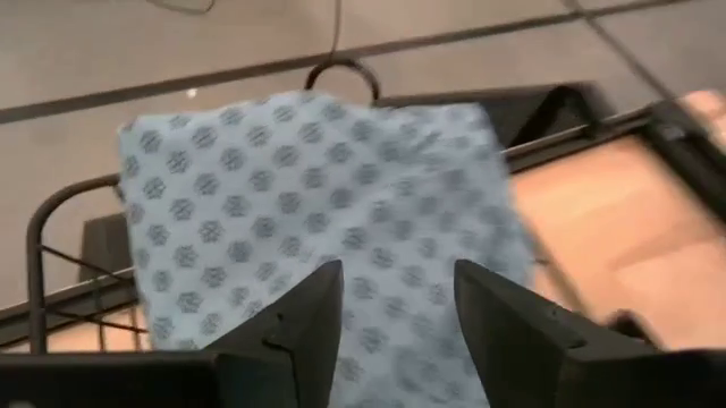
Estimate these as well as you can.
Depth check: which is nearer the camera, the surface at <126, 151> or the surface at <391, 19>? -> the surface at <126, 151>
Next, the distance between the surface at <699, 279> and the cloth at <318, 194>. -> about 37.6 cm
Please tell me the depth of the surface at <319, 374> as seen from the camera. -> about 7.5 cm
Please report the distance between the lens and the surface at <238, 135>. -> about 18.4 cm
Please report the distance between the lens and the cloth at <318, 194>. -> about 18.7 cm
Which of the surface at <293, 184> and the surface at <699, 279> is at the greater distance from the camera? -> the surface at <699, 279>
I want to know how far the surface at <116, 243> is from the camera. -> about 27.6 cm
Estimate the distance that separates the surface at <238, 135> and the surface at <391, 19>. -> about 157.4 cm
